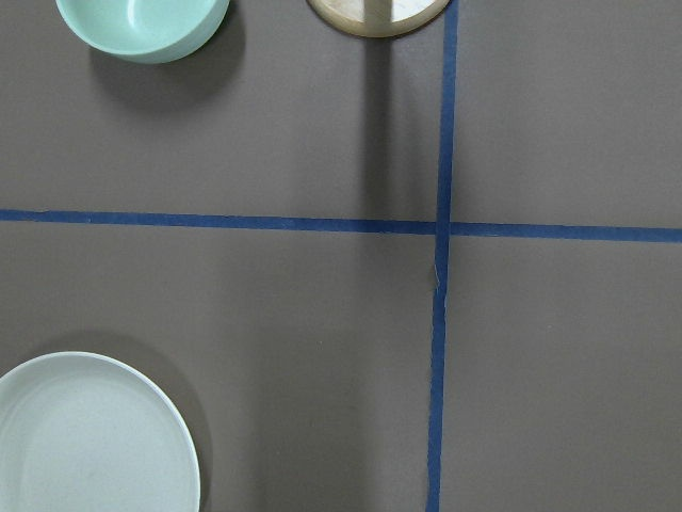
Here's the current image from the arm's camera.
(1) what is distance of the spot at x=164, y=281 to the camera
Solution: 400 millimeters
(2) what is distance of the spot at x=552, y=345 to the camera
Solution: 361 millimeters
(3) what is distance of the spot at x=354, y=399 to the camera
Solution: 376 millimeters
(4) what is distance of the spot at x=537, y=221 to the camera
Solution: 366 millimeters
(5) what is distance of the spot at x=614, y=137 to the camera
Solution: 363 millimeters
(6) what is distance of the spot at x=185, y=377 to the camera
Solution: 394 millimeters
